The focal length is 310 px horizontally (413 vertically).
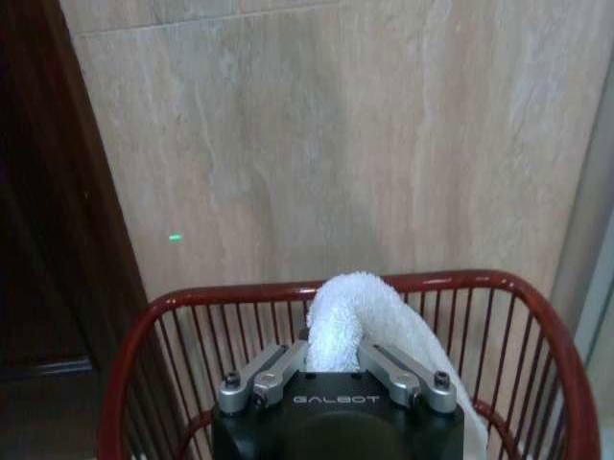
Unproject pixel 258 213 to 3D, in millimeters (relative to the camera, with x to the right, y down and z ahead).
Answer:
(-58, -17, 343)

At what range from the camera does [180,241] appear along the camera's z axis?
0.355 m

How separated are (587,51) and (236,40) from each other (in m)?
0.319

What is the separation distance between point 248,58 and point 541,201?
0.322 meters

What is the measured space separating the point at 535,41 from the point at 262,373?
31.8 cm

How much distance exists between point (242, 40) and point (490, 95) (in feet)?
0.779

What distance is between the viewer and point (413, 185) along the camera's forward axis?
0.329m

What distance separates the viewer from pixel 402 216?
13.44 inches

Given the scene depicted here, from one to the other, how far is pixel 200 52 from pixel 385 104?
17.8 cm

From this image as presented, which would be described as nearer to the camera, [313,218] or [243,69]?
[243,69]

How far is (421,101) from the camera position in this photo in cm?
30.0

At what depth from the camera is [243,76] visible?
29.5 cm

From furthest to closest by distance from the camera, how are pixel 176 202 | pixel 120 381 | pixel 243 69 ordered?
pixel 176 202, pixel 243 69, pixel 120 381

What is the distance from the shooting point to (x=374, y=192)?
33.3cm

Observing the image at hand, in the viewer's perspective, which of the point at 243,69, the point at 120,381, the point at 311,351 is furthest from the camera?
the point at 243,69

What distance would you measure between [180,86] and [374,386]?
0.884ft

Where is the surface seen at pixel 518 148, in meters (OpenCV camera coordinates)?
(0.209, -0.064, 0.313)

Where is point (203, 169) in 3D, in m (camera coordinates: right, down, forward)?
(-0.112, -0.050, 0.326)

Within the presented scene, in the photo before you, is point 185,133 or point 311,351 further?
point 185,133

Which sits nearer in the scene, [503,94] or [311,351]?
[311,351]

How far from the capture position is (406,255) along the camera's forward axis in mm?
357

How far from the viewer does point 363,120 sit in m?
0.308

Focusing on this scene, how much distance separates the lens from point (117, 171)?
1.064 ft
